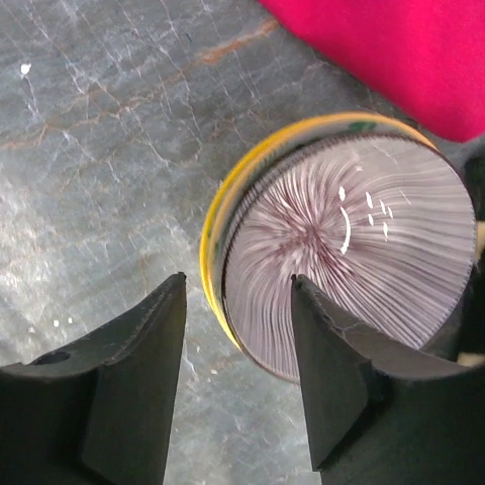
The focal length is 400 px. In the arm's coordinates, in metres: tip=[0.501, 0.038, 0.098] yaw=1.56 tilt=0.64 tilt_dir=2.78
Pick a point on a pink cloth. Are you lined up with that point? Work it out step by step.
Pink cloth: at (453, 61)
Where the gripper would land if lowered vertically: (203, 233)
Offset right in the image ≈ 0.116 m
Offset up in the image ≈ 0.089 m
Image right, in the arm's axes = (cos(yaw), sin(yaw)) = (cos(1.56), sin(1.56)) = (0.011, 1.000)
Image up, in the arm's axes = (-sin(yaw), cos(yaw)) = (-1.000, 0.011)
Move = offset right × image right + offset up × image up = 0.116 × (0.011, 1.000) + 0.089 × (-1.000, 0.011) = (-0.088, 0.117) m
New position = tip + move = (0.501, 0.038) + (-0.088, 0.117) = (0.413, 0.155) m
Distance to move = √((-0.088)² + 0.117²) = 0.146 m
Lined up (within 0.02 m)? 0.146 ≥ 0.02, so no
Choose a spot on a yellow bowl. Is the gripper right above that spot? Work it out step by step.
Yellow bowl: at (309, 130)
Where the gripper would land if lowered vertically: (203, 233)
Offset right in the image ≈ 0.032 m
Offset up in the image ≈ 0.057 m
Image right, in the arm's axes = (cos(yaw), sin(yaw)) = (cos(1.56), sin(1.56)) = (0.011, 1.000)
Image up, in the arm's axes = (-sin(yaw), cos(yaw)) = (-1.000, 0.011)
Move = offset right × image right + offset up × image up = 0.032 × (0.011, 1.000) + 0.057 × (-1.000, 0.011) = (-0.057, 0.033) m
New position = tip + move = (0.501, 0.038) + (-0.057, 0.033) = (0.444, 0.071) m
Distance to move = √((-0.057)² + 0.033²) = 0.066 m
Lined up (within 0.02 m)? 0.066 ≥ 0.02, so no
